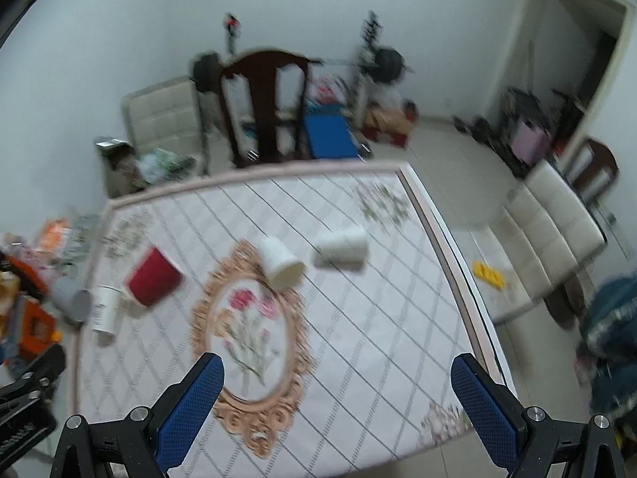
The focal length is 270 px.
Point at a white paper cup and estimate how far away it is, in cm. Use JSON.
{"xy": [284, 269], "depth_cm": 45.4}
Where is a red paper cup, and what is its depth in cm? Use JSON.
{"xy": [156, 277], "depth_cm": 42.5}
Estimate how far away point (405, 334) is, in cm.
48.8
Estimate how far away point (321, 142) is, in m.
1.636
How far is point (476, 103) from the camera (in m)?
2.291
